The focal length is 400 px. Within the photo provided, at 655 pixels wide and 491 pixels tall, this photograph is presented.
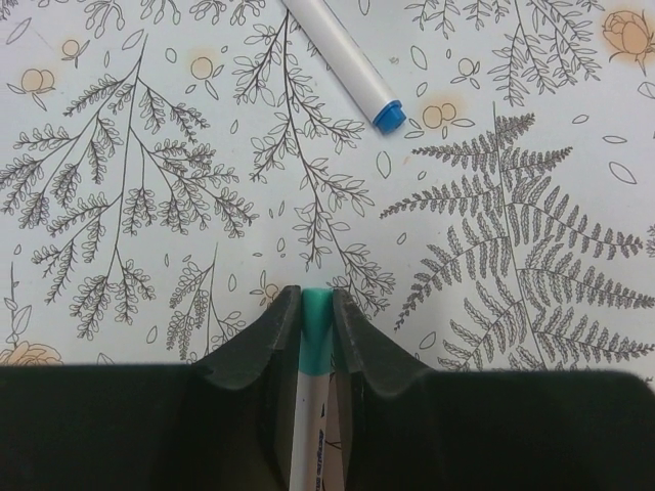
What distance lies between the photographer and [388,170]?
15.6cm

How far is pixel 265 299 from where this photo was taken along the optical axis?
0.154 metres

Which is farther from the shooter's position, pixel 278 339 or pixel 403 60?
pixel 403 60

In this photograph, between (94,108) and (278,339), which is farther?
(94,108)

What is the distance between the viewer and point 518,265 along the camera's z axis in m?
0.153

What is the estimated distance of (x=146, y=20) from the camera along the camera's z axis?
0.529 feet

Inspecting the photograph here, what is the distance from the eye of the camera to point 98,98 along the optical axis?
0.160m

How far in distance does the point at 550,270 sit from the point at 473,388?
142 mm

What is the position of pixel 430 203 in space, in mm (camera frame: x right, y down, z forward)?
(43, -18, 155)

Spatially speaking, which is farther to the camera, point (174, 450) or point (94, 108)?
point (94, 108)

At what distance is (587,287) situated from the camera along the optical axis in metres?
0.152

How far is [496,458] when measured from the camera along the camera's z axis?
0.097ft

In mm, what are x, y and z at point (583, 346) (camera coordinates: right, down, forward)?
(100, 37, 151)

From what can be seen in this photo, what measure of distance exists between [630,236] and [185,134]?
0.177 meters

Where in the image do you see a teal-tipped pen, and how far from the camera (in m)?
[317, 299], 0.147 m

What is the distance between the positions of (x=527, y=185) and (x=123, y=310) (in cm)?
16.4

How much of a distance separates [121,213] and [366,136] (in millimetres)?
101

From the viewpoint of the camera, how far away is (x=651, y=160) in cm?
15.4
